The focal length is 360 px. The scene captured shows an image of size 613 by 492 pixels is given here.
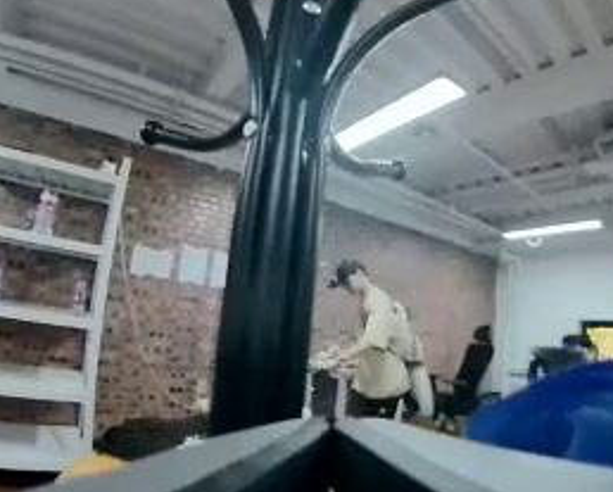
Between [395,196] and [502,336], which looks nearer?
[395,196]

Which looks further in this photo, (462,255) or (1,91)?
(462,255)

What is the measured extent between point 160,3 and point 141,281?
1758mm

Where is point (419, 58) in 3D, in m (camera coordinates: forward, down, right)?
(2.029, -1.175, 0.700)

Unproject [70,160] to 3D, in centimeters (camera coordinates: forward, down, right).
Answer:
(212.1, -56.9, -157.9)

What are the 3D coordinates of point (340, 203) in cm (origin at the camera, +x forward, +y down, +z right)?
(341.0, -41.2, 33.1)

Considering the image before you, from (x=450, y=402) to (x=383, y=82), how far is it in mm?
2545

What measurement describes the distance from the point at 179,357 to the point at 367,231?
2.144m

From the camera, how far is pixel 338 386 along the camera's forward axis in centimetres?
266.2

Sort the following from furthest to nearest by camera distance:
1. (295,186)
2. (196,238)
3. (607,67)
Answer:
(196,238) → (607,67) → (295,186)

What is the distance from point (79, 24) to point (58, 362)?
2179 mm

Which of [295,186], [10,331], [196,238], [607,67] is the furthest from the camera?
[196,238]

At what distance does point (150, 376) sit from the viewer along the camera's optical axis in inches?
89.06

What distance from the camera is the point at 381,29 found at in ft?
0.711

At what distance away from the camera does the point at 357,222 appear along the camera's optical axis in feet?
11.563

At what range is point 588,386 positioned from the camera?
0.333 ft

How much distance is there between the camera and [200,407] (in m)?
2.429

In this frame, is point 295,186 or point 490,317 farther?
point 490,317

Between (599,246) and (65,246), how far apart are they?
5.331 meters

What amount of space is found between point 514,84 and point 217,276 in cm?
247.4

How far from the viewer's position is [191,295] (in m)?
2.501

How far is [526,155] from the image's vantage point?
2.927 meters

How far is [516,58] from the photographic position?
1854mm
